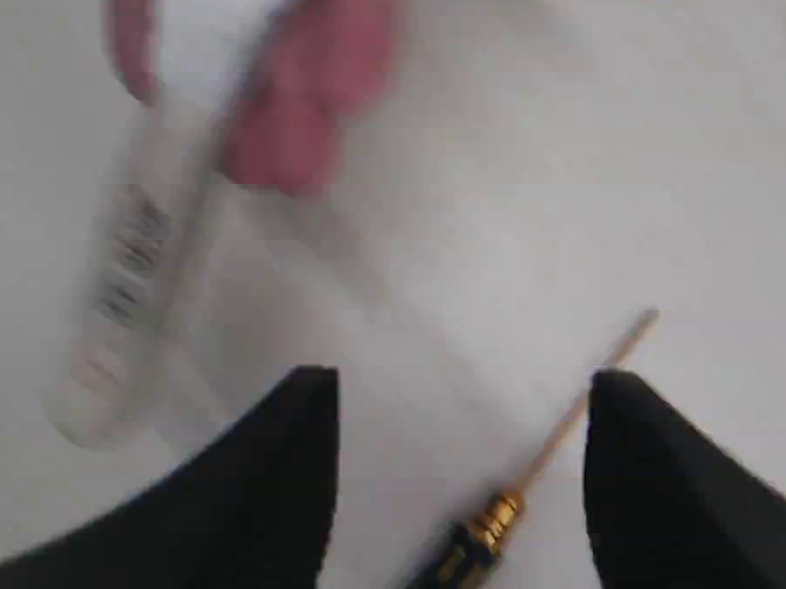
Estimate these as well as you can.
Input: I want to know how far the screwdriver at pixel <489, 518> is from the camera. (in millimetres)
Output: 266
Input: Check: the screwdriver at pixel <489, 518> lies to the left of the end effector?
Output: no
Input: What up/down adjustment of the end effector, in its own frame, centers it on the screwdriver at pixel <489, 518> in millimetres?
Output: down by 112
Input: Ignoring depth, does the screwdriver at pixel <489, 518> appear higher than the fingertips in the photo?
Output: no
